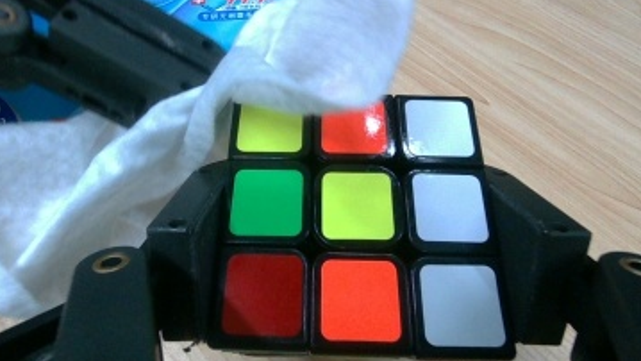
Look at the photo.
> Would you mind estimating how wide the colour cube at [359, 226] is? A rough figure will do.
about 5 cm
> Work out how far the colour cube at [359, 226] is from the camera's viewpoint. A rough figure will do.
about 7 cm
